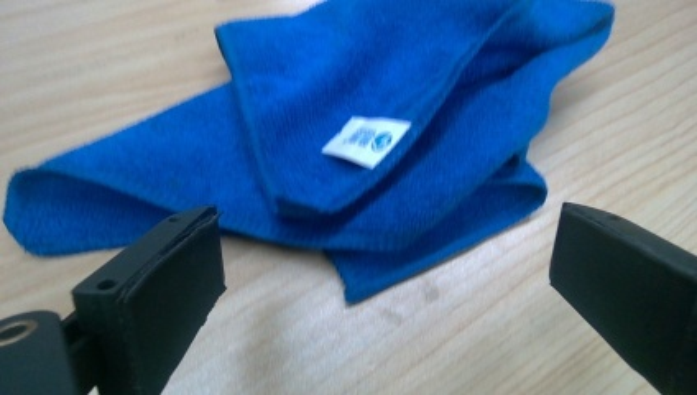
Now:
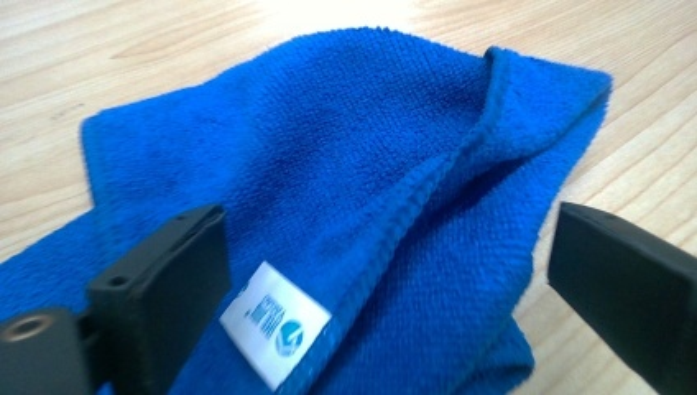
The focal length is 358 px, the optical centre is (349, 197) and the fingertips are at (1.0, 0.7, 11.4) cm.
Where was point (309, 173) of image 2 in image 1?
[386, 63]
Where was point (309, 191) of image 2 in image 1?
[387, 74]
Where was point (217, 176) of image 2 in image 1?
[318, 63]
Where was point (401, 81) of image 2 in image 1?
[455, 8]
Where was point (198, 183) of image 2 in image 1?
[304, 66]
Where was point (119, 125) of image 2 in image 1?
[245, 31]
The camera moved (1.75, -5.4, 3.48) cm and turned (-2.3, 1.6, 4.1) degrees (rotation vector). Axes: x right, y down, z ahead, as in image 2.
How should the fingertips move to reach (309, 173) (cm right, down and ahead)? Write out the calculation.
Match in image 1: (386, 63)
Lens distortion: small
With the camera's turn undone = (386, 63) rotated by (2.3, -1.6, -4.1) degrees = (366, 45)
Shift in y = 45 - 173 = -128 px
Pixels from centre = 45 - 197 = -152 px
Depth = (focal length · move down - pixels from centre · move ahead) / shift = (358 · (-5.4) - (-152) · 3.48) / (-128) = (-1933.2 - (-528.96)) / (-128) = -1404.24 / (-128) = 11.0 cm
Right of the camera = (x - centre x) · depth / focal length = (309 - 349) · 11.0 / 358 = -1.2 cm
Down from the camera = (y - centre y) · depth / focal length = (173 - 197) · 11.0 / 358 = -0.7 cm
From the fingertips = (right, down, depth) - fingertips = (-1.2, -0.7, 11.0) - (1.0, 0.7, 11.4) = (-2.2, -1.4, -0.4) cm
Between the fingers? maybe
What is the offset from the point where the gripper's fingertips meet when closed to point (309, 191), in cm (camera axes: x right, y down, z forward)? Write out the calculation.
Match in image 1: (387, 74)
Lens distortion: small
With the camera's turn undone = (387, 74) rotated by (2.3, -1.6, -4.1) degrees = (368, 56)
Shift in y = 56 - 191 = -135 px
Pixels from centre = 56 - 197 = -141 px
Depth = (focal length · move down - pixels from centre · move ahead) / shift = (358 · (-5.4) - (-141) · 3.48) / (-135) = (-1933.2 - (-490.68)) / (-135) = -1442.52 / (-135) = 10.7 cm
Right of the camera = (x - centre x) · depth / focal length = (309 - 349) · 10.7 / 358 = -1.2 cm
Down from the camera = (y - centre y) · depth / focal length = (191 - 197) · 10.7 / 358 = -0.2 cm
From the fingertips = (right, down, depth) - fingertips = (-1.2, -0.2, 10.7) - (1.0, 0.7, 11.4) = (-2.2, -0.9, -0.7) cm
Between the fingers? maybe
